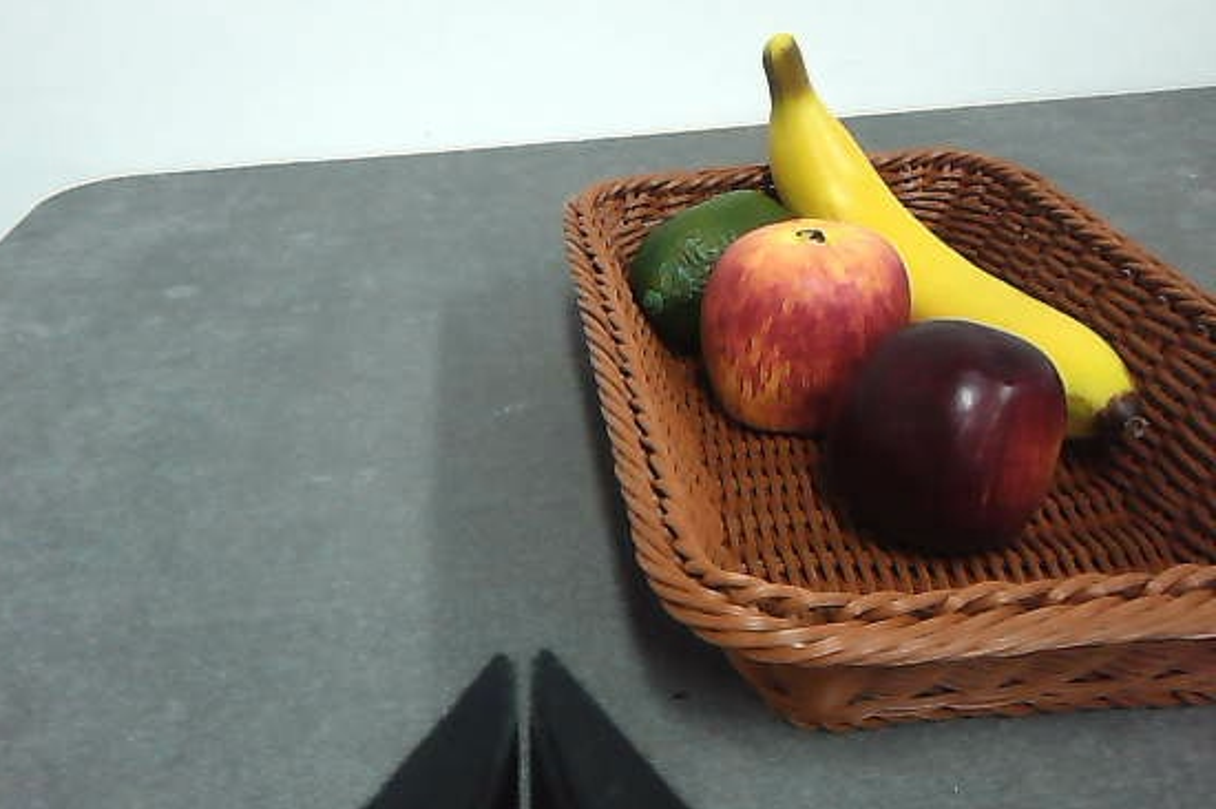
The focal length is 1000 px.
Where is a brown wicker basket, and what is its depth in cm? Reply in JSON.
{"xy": [854, 633], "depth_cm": 20.7}
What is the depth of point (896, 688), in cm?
23.8
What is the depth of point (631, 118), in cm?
70.6
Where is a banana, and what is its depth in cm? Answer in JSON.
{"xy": [825, 175], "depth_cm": 39.4}
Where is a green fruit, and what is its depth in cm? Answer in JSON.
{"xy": [673, 264], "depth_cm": 38.5}
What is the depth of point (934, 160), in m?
0.44
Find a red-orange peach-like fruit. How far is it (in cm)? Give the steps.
Position in the image: (805, 295)
Edges: (723, 407), (861, 228)
Apparent span = √((861 − 723)² + (407 − 228)²) = 226 px
Physical span ≈ 7.4 cm
Depth = focal length × physical span / apparent span = 1000 × 7.4 / 226 = 32.7 cm
